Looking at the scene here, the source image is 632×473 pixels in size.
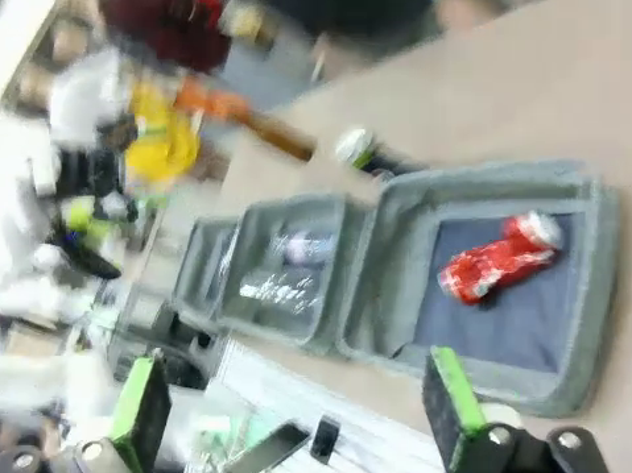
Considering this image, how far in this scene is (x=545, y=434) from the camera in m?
0.384

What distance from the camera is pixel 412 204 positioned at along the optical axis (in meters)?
0.595

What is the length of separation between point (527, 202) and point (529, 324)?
133 millimetres

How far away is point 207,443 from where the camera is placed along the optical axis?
3.368 ft

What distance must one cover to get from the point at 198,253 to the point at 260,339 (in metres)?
0.364

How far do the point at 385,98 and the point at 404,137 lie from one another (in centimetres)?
12.0

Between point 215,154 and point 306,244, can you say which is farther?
point 215,154

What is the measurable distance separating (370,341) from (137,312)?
1.992m

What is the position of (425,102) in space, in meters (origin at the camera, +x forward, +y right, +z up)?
(0.716, 0.173, 0.209)

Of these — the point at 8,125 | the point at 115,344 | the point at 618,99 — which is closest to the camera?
the point at 618,99

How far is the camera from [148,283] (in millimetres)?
2294

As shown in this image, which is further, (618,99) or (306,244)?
(306,244)

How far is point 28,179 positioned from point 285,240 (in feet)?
1.404

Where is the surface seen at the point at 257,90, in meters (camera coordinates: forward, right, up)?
(2.679, -0.331, 0.853)

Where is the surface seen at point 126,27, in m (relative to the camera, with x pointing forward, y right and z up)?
(1.914, -0.852, 0.961)

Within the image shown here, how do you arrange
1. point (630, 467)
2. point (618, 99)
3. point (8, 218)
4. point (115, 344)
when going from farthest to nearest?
point (115, 344)
point (8, 218)
point (618, 99)
point (630, 467)

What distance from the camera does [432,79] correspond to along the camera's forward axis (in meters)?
0.718

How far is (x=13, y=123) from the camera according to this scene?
188.59 inches

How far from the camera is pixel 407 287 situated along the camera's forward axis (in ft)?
1.941

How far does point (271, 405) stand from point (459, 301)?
0.614 m

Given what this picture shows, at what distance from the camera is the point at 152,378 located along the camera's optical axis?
0.130m

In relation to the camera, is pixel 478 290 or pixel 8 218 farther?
pixel 8 218

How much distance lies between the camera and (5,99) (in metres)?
4.540
